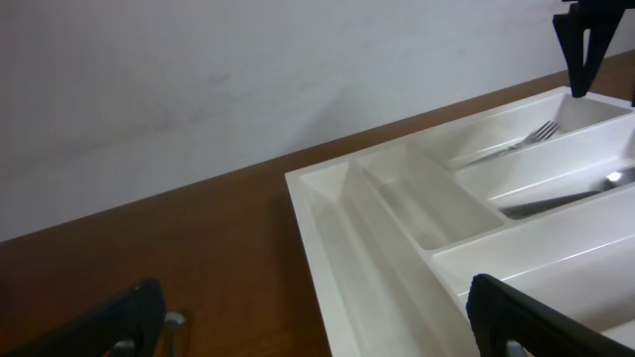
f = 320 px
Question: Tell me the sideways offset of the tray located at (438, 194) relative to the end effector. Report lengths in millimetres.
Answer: Right 139 millimetres

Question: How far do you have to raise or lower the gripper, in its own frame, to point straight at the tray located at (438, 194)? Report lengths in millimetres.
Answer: Down 109 millimetres

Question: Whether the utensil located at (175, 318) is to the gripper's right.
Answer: No

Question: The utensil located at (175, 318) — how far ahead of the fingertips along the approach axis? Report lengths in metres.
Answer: 0.152 metres

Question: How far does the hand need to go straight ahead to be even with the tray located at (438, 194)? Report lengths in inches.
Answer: 10.2 inches

